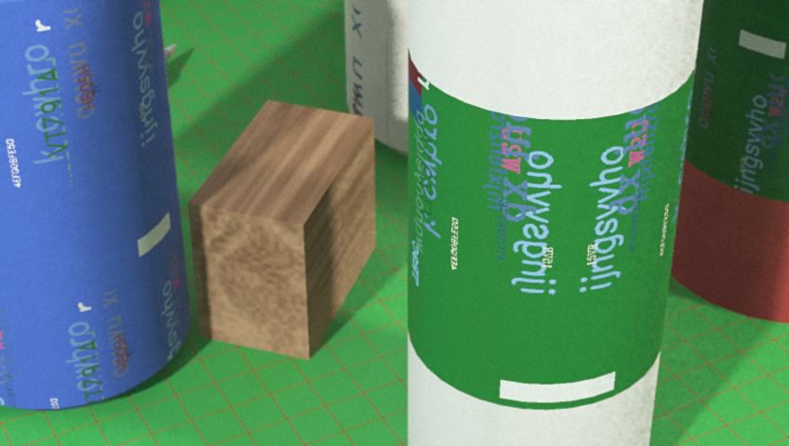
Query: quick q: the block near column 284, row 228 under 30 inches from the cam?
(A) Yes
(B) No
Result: A
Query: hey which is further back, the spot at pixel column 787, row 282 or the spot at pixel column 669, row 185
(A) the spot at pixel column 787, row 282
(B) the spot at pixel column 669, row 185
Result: A
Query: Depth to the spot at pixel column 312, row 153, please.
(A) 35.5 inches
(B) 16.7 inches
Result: B
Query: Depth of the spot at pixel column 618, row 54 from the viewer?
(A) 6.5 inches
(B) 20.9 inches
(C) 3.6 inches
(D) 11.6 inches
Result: D
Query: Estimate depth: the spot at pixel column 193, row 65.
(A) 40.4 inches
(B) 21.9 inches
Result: B
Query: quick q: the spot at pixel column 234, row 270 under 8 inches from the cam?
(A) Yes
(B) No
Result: B
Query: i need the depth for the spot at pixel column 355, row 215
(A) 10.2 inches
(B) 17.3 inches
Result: B
